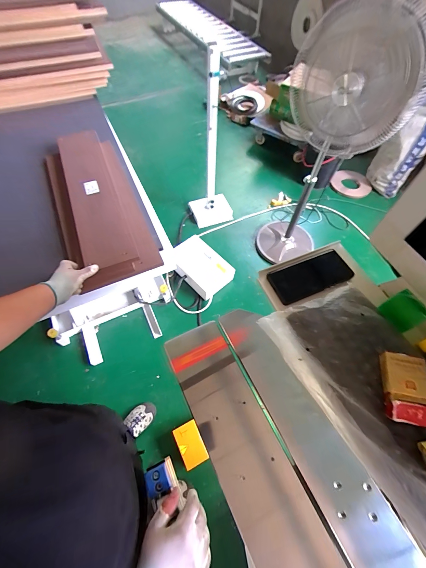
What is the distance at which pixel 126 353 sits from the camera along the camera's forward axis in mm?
1594

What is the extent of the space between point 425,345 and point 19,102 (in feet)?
5.821

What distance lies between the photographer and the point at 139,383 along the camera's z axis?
1.492 meters

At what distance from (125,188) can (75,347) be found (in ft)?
3.513

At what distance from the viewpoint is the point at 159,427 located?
1423 millimetres

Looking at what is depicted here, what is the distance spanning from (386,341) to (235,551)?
4.347 ft

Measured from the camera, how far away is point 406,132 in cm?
197.8

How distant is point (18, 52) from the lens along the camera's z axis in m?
1.058

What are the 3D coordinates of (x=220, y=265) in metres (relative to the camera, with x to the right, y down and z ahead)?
(0.053, -0.128, 1.756)

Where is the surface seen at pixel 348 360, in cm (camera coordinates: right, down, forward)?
(22.2, 12.4, 41.5)

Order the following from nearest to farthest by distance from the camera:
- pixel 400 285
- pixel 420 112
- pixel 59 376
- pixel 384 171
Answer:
pixel 400 285
pixel 59 376
pixel 420 112
pixel 384 171

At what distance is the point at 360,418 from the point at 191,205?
2.071 metres

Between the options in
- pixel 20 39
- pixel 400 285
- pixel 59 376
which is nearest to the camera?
pixel 400 285

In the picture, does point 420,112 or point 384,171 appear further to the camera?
point 384,171

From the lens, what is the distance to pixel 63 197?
1083 mm

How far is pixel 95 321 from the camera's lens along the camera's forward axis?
1.633 m

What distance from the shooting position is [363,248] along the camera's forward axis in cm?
217.4

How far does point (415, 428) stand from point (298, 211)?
5.179 ft

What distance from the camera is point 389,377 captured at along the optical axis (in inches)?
14.85

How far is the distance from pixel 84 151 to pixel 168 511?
1.208 meters

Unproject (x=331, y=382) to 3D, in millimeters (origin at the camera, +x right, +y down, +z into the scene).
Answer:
(181, 150, 389)

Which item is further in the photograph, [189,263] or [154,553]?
[189,263]

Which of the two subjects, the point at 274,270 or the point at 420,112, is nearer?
the point at 274,270
